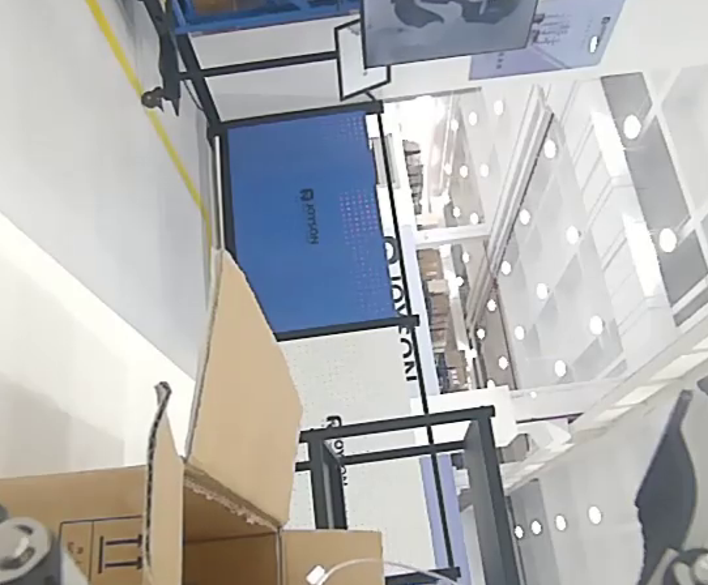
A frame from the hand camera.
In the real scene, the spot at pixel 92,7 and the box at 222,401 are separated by 2.58 m, point to point.
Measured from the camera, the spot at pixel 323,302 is 3.63 m away.
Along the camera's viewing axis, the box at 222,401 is 0.34 m out.
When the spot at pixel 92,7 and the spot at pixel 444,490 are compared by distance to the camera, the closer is the spot at pixel 92,7.
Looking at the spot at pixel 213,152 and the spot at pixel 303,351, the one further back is the spot at pixel 213,152.
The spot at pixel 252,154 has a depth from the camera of 4.09 m.
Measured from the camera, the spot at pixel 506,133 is 5.73 m away.
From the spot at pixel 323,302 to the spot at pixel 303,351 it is 0.31 m.
